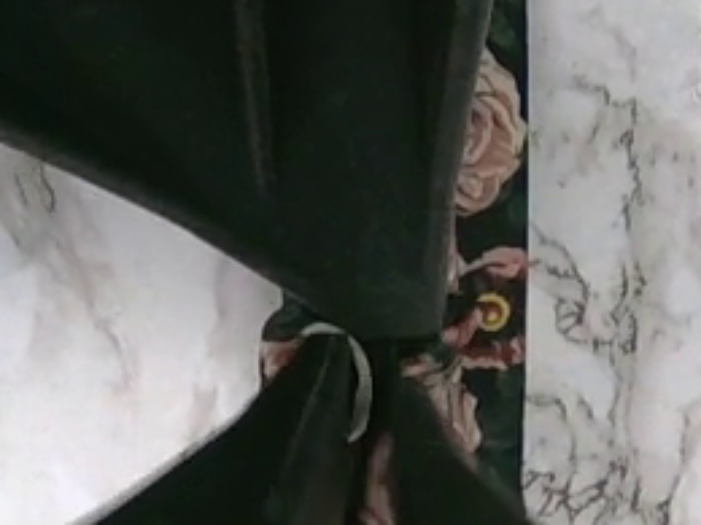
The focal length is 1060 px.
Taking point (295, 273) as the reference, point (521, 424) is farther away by 5 cm.
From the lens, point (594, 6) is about 17 cm away.
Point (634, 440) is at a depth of 20 cm.
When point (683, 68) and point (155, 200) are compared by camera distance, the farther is point (683, 68).
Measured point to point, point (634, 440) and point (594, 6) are 8 cm apart.
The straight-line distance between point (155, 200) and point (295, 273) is 2 cm.
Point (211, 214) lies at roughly 13 cm from the camera.
